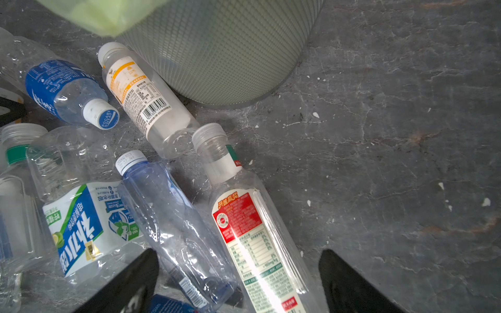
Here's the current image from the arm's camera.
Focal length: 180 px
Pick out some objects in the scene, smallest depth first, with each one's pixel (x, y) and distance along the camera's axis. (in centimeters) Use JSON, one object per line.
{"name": "mesh trash can", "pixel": [219, 53], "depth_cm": 13.3}
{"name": "clear plastic bottle", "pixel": [276, 278], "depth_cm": 14.6}
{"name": "clear plastic bottle", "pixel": [94, 237], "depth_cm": 17.2}
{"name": "clear plastic bottle", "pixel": [186, 248], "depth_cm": 17.4}
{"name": "clear plastic bottle", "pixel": [165, 122], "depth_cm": 18.5}
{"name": "clear plastic bottle", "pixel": [61, 88], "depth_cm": 19.8}

